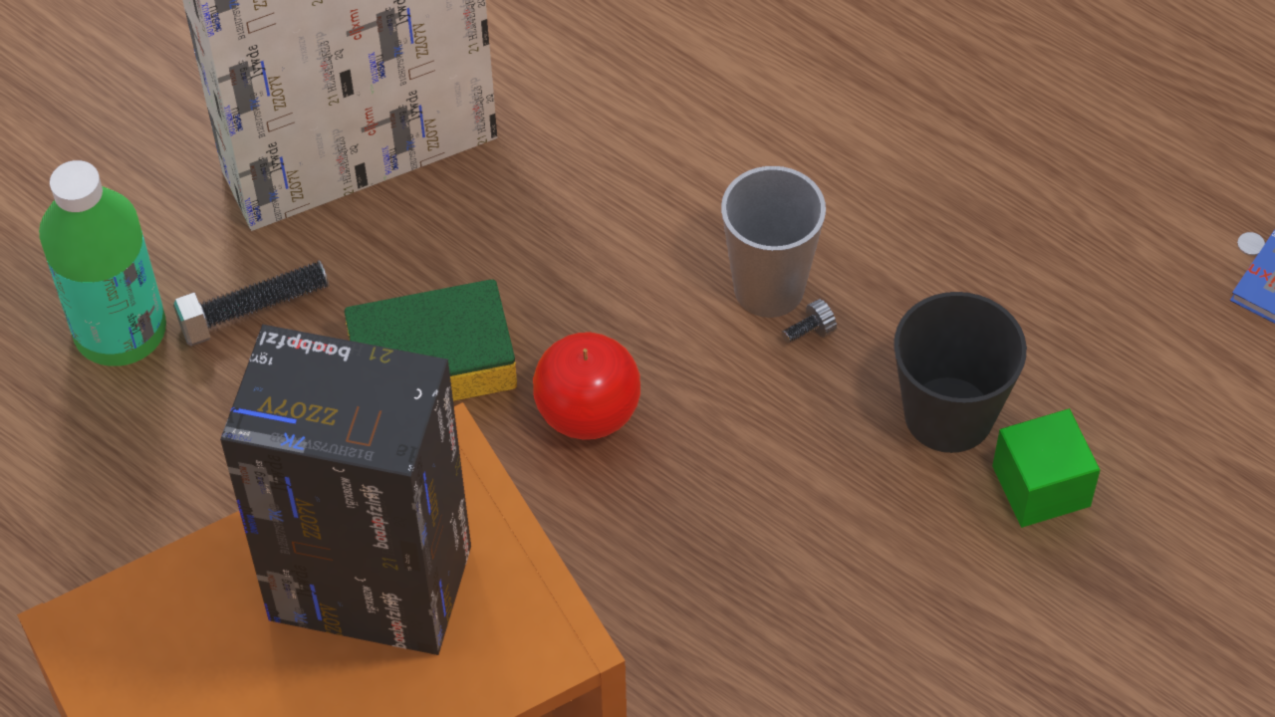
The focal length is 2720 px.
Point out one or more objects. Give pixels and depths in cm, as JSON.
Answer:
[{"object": "cube", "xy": [1045, 467], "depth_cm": 169.1}, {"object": "bolt", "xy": [245, 301], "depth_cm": 179.6}]

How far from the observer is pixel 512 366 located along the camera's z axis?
5.769 feet

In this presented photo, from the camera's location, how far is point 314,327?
181.1 cm

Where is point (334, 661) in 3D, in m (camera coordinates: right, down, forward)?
(-0.147, 0.147, 1.319)

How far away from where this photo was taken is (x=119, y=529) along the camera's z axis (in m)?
1.728

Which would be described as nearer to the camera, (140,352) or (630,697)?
(630,697)

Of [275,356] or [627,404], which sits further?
[627,404]

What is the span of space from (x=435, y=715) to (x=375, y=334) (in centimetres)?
50.2

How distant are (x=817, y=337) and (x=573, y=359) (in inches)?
7.11

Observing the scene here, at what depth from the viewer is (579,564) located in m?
1.711

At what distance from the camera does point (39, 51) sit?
1.941 metres

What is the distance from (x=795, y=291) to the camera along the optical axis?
178.9cm

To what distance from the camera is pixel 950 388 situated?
1.775 m

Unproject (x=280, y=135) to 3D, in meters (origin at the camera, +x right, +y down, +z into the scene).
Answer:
(-0.234, -0.146, 1.787)

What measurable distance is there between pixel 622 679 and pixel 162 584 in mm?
232

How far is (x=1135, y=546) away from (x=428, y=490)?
2.108 ft

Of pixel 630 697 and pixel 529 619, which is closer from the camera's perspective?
pixel 529 619

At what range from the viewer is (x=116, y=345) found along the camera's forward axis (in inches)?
69.86
